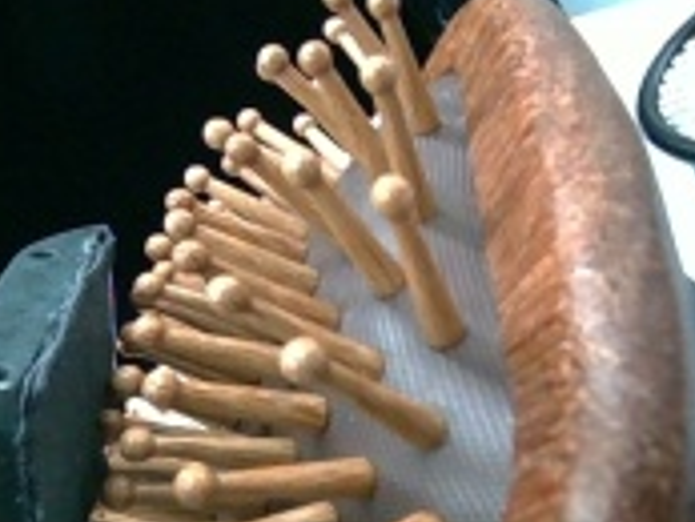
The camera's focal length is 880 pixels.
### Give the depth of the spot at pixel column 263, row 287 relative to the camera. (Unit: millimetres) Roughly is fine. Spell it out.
Ninety-three millimetres

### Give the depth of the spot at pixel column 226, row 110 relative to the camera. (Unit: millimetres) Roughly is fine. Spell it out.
One thousand four hundred ninety-four millimetres

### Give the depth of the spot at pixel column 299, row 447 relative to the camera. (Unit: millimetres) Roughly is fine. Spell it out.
Eighty-seven millimetres

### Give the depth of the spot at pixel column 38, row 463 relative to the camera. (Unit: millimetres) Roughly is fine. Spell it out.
Seventy-three millimetres

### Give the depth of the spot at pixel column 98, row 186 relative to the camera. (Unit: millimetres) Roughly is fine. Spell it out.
One thousand three hundred sixty-two millimetres

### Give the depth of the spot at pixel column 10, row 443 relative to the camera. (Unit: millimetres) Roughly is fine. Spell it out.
Seventy-one millimetres

